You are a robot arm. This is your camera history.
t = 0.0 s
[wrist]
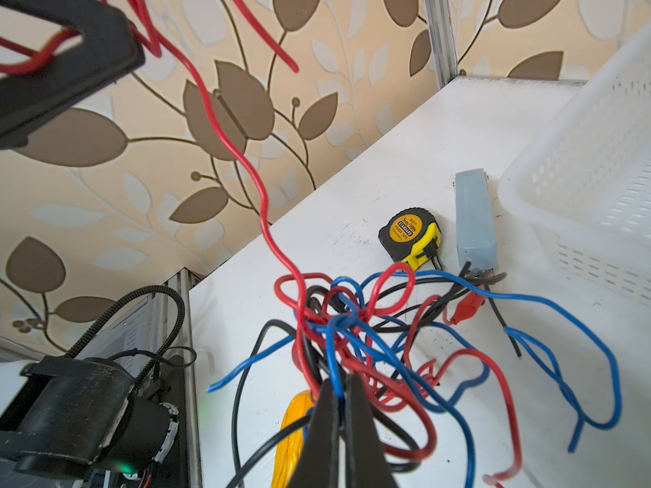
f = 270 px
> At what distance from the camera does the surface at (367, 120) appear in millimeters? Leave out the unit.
618
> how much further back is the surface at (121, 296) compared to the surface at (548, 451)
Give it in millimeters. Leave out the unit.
382
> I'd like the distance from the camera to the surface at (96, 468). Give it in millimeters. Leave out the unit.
284
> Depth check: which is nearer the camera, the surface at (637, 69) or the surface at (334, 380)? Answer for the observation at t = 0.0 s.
surface at (334, 380)
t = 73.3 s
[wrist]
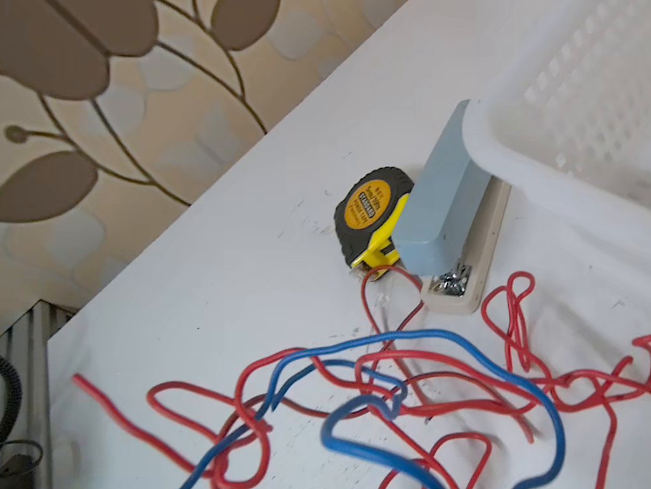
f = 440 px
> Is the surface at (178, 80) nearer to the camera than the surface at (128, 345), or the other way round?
surface at (128, 345)
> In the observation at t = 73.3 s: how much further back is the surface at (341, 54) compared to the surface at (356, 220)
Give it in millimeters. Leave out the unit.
301
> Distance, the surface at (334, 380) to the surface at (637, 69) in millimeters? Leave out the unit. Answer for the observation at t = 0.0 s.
389
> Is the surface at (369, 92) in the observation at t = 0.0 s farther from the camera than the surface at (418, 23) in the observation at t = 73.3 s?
yes
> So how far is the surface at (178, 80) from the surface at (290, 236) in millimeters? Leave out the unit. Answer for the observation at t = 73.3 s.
259
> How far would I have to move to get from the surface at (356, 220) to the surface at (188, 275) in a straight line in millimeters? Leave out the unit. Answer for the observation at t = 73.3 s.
224
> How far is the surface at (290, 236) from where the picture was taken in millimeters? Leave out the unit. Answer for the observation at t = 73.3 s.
428
